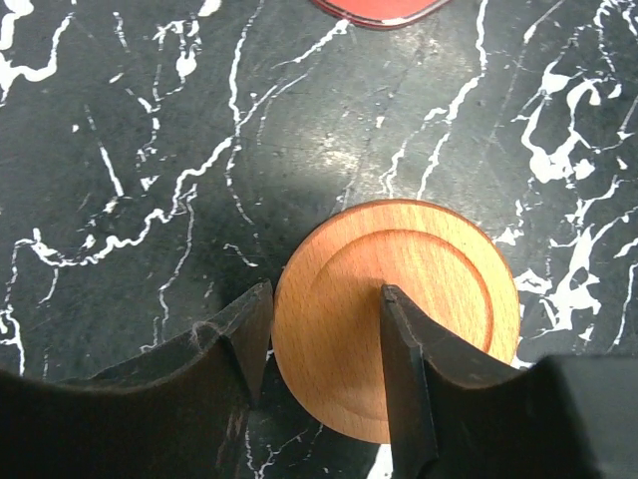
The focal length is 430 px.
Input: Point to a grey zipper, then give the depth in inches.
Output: No grey zipper visible.
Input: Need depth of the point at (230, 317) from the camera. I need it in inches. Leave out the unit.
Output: 4.3
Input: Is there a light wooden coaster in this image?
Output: Yes.
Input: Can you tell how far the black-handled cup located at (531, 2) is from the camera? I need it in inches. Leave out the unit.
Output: Not in the image.
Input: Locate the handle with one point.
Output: Not in view.
